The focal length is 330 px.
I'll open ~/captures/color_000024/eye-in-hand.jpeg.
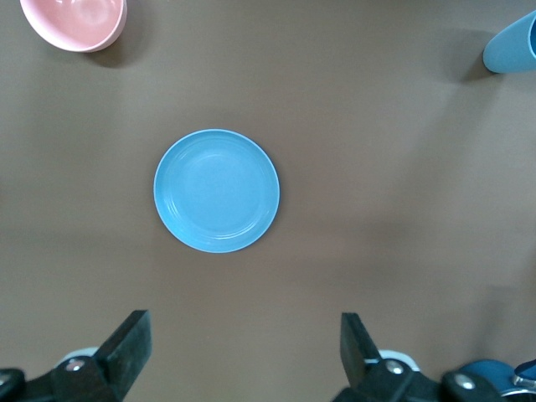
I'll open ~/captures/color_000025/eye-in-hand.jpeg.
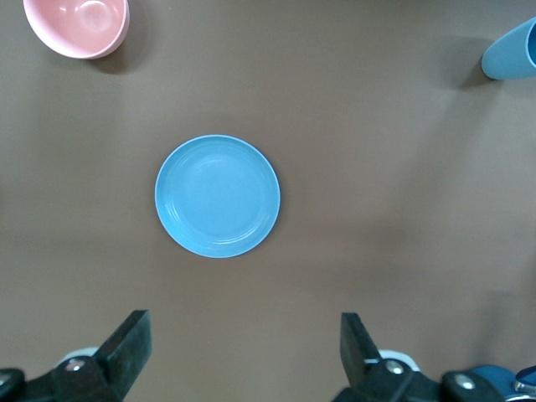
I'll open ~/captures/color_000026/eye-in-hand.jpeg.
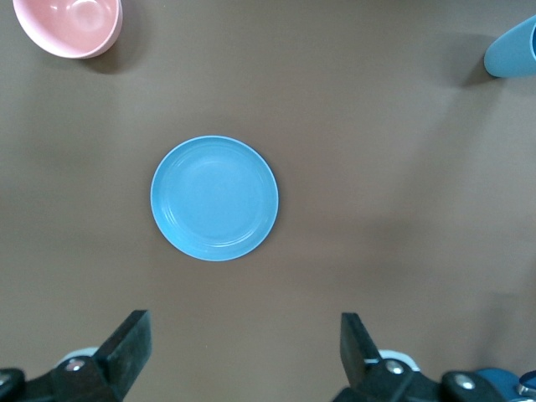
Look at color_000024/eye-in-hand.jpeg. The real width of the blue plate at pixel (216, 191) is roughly 0.203 meters.
